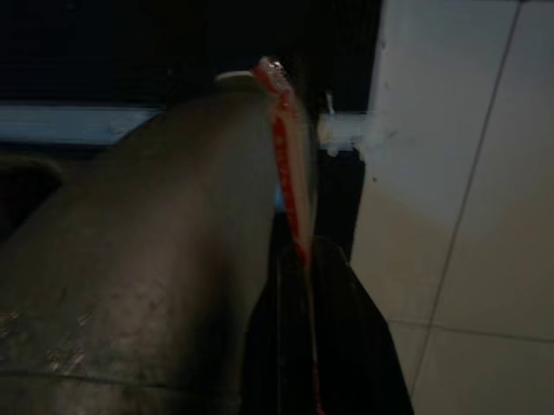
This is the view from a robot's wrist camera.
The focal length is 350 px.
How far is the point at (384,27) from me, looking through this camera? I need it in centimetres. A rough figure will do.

31 cm

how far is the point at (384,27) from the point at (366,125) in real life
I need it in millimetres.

86 mm

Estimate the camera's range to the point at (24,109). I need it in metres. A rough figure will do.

0.36 m

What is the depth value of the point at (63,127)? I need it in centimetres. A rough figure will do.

36 cm

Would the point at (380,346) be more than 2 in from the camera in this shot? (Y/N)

Y

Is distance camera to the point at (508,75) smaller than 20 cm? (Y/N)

N

